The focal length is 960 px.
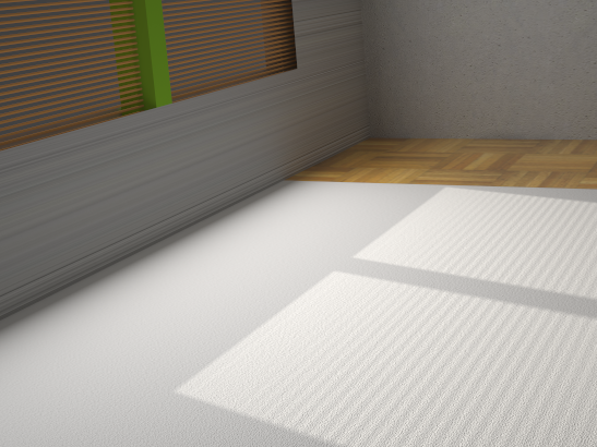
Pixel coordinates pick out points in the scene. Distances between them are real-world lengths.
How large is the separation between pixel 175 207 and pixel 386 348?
6.55 ft

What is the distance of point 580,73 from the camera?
21.0ft

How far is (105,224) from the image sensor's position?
4.57 meters

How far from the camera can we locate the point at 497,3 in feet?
21.4

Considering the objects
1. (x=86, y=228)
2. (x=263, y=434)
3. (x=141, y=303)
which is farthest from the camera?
(x=86, y=228)

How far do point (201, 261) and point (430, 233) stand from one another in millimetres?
1089

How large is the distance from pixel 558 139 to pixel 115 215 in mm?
3349

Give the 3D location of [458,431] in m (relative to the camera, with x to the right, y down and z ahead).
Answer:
(0.45, 0.58, 2.75)

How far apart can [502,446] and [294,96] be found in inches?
150

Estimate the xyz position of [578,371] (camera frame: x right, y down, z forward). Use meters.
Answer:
(0.88, 0.47, 3.03)

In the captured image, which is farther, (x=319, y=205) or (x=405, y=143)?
(x=405, y=143)

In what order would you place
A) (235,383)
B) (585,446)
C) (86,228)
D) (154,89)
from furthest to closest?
(154,89) → (86,228) → (235,383) → (585,446)

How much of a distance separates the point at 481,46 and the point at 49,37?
11.1ft

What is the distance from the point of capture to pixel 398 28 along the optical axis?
22.6 ft

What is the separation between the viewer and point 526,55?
6.52 meters

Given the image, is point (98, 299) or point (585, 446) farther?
point (98, 299)

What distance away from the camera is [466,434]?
8.93 feet

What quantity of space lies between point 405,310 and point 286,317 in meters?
0.45

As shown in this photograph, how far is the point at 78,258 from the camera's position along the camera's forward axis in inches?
174

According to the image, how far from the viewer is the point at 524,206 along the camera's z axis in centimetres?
496

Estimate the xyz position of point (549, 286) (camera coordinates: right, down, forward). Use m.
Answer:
(0.99, 0.25, 3.79)

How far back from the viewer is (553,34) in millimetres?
6396

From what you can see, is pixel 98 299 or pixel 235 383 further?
pixel 98 299
